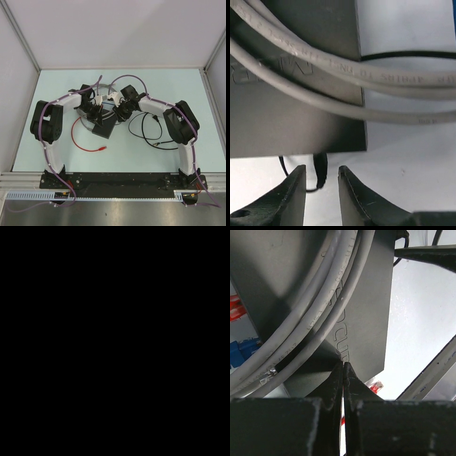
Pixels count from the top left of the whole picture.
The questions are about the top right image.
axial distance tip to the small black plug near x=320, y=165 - 0.006 m.
